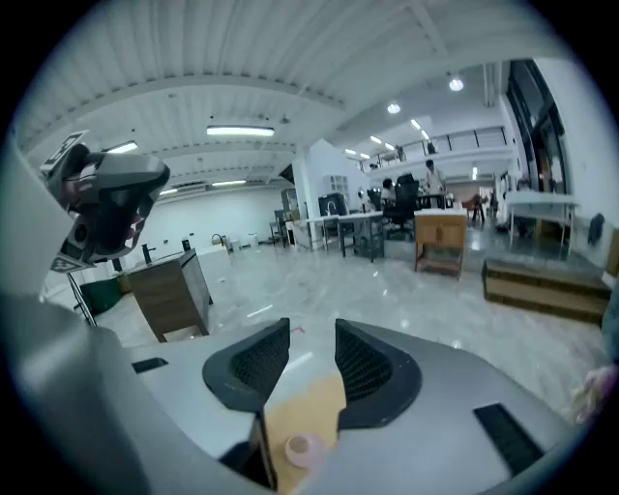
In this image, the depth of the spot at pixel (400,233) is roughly 98.3 in.
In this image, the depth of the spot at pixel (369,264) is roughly 88.1 in.
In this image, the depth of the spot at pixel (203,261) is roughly 85.8 in.
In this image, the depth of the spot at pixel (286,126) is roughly 100.1 in.
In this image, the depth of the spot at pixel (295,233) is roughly 154.6 in.
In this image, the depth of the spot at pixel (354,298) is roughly 57.0 in.
